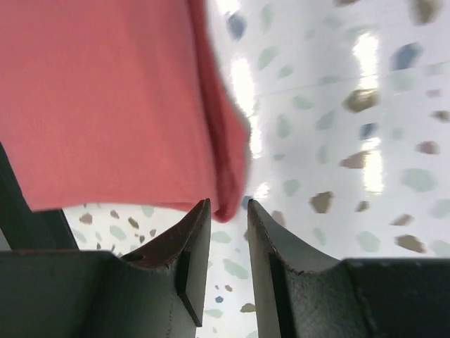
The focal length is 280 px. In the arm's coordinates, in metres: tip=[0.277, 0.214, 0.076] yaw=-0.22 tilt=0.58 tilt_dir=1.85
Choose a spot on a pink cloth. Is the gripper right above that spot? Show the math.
Pink cloth: at (117, 114)
Spot straight below the gripper: (257, 163)
Error right in the image ≈ -0.102 m
Error up in the image ≈ 0.037 m
Image right, in the arm's axes = (cos(yaw), sin(yaw)) = (cos(-0.22), sin(-0.22)) = (0.976, -0.218)
Image up, in the arm's axes = (-sin(yaw), cos(yaw)) = (0.218, 0.976)
Move = error right × image right + error up × image up = -0.102 × (0.976, -0.218) + 0.037 × (0.218, 0.976) = (-0.091, 0.058) m
Goal = tip + move = (0.277, 0.214) + (-0.091, 0.058) = (0.186, 0.272) m
Distance to move = √((-0.091)² + 0.058²) = 0.108 m
Lined up (within 0.02 m)? 0.108 ≥ 0.02, so no
